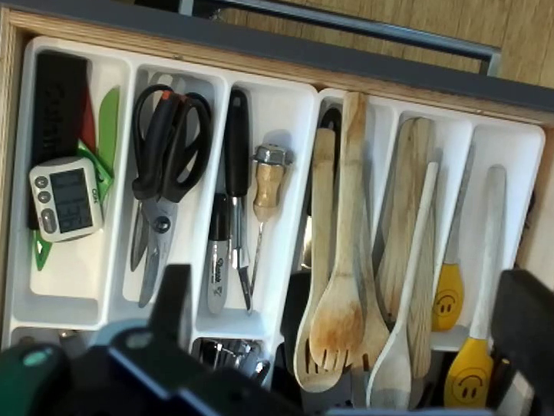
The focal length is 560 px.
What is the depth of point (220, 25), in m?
0.496
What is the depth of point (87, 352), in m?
0.121
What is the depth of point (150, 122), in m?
0.542
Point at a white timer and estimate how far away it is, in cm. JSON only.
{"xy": [61, 178], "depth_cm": 55.2}
